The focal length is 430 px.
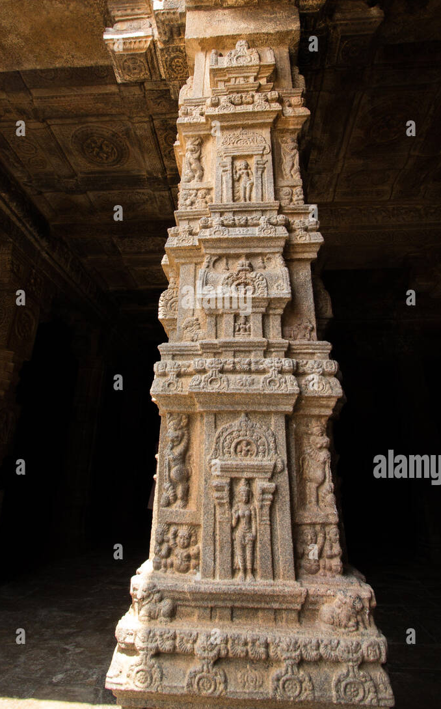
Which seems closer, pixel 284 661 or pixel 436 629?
pixel 284 661

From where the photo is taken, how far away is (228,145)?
268 centimetres

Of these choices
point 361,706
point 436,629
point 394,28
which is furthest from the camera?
point 436,629

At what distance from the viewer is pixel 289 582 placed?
1.90 m

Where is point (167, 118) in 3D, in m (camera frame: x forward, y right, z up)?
(4.56, -0.58, 2.58)

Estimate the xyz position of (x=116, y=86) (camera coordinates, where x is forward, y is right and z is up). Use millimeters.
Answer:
(4232, -1056, 2737)

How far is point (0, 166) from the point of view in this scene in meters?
5.28

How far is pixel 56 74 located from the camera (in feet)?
13.5

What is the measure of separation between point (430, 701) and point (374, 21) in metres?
4.78

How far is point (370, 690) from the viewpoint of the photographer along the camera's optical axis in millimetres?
1717

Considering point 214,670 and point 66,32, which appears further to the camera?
point 66,32

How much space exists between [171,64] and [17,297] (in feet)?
12.7

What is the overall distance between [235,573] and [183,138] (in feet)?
8.46

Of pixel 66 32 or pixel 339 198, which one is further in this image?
pixel 339 198

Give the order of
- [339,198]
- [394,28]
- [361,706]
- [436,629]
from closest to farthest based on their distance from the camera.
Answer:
1. [361,706]
2. [394,28]
3. [436,629]
4. [339,198]

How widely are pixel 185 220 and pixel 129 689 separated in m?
2.27

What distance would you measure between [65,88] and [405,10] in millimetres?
3224

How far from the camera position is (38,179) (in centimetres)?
554

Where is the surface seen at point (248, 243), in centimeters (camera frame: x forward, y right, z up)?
(240, 16, 63)

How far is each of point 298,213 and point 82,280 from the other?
596cm

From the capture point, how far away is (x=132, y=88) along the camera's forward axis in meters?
4.22

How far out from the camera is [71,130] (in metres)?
4.80

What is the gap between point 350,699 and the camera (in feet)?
5.64
